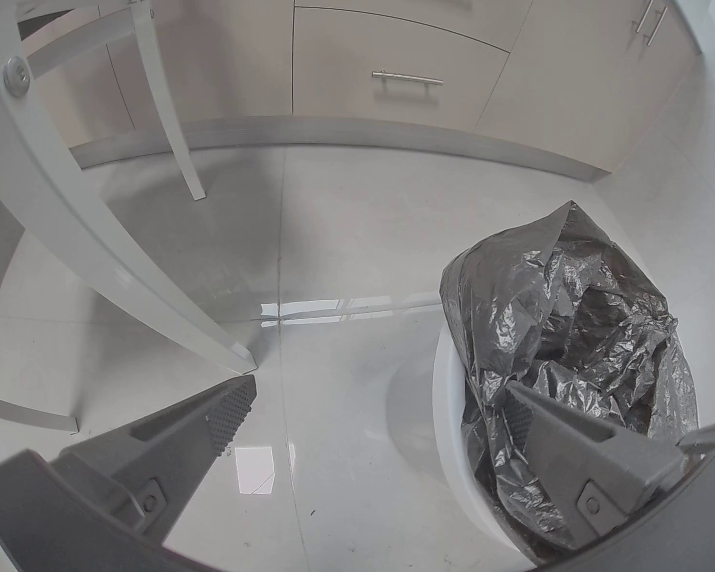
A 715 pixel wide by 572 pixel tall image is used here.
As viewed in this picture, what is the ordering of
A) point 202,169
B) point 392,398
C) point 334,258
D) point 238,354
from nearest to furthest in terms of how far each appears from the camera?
point 238,354
point 392,398
point 334,258
point 202,169

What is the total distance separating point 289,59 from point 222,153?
0.298 m

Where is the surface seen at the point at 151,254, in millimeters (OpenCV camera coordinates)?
(-388, -50, 386)

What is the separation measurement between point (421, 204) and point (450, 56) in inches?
13.02

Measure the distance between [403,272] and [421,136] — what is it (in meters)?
0.425

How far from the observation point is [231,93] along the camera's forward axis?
38.1 centimetres

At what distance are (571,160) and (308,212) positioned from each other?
3.283ft

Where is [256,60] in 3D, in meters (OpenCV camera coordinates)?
(-0.194, -0.413, 0.333)

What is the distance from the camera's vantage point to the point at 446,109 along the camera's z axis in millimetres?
473

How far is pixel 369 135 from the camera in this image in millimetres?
581

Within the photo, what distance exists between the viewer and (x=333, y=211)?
1.602 ft

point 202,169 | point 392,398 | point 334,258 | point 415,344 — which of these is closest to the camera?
point 392,398

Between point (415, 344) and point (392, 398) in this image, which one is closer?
point (392, 398)

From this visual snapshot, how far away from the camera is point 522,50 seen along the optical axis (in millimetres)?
327

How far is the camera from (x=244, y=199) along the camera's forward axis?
18.61 inches

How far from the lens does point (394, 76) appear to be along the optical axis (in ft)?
1.264

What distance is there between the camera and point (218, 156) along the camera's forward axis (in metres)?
0.526

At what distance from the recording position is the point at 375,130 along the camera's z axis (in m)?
0.570

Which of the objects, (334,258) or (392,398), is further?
(334,258)

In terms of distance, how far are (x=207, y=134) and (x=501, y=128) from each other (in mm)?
769

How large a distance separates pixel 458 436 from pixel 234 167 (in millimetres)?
633

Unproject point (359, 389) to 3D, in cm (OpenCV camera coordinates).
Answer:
(0.2, 14.7, 34.3)

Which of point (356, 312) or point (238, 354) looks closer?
point (238, 354)
